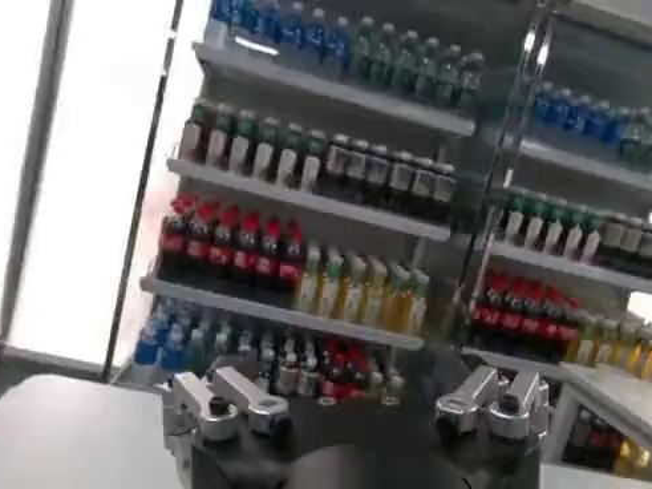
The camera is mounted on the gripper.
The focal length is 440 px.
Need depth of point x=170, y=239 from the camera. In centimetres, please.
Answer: 128.8 cm
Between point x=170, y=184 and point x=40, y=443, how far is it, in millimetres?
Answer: 1275 mm
